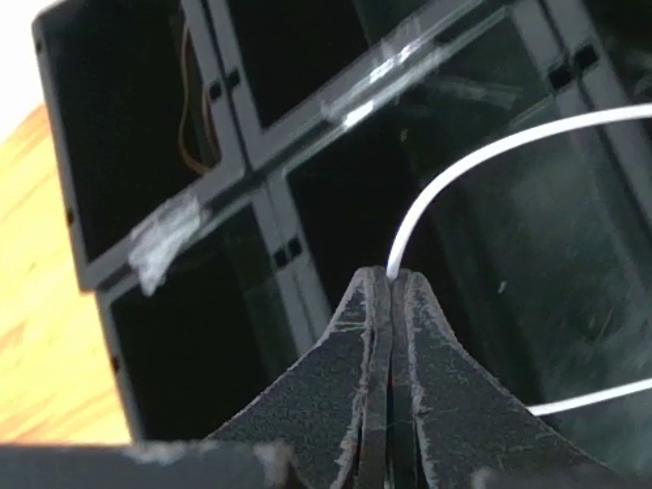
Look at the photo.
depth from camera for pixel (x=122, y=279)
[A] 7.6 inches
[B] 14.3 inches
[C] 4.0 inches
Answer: [B]
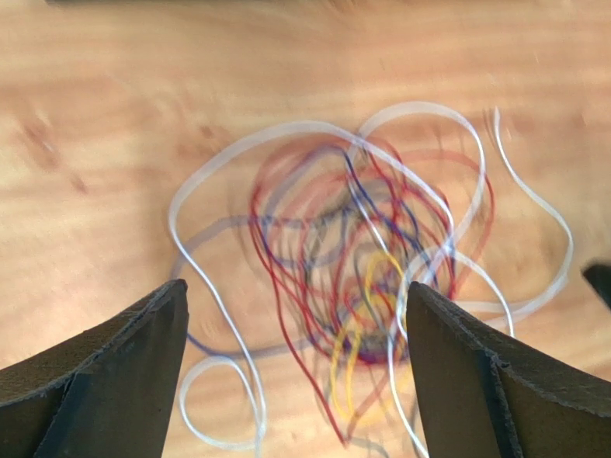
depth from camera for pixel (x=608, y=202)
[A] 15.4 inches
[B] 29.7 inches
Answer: [A]
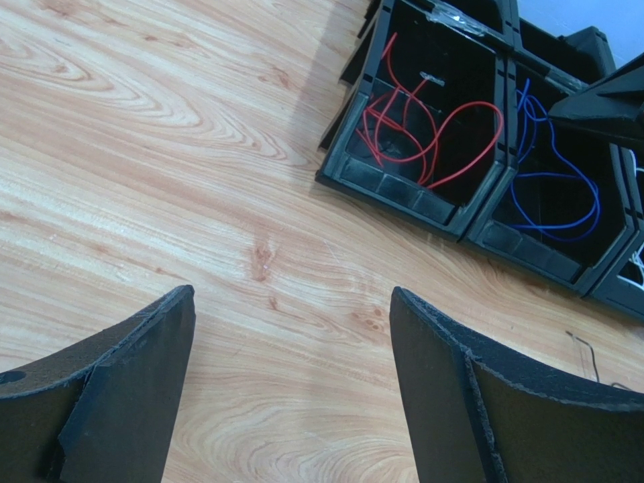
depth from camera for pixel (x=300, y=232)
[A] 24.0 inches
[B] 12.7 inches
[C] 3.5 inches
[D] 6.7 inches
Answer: [B]
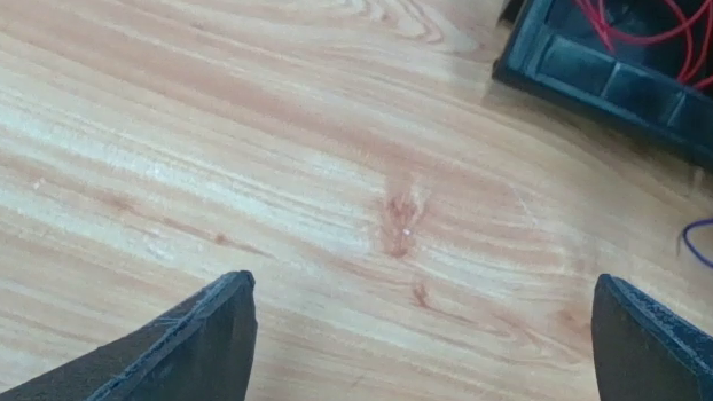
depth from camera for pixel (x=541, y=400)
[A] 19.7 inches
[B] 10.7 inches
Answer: [B]
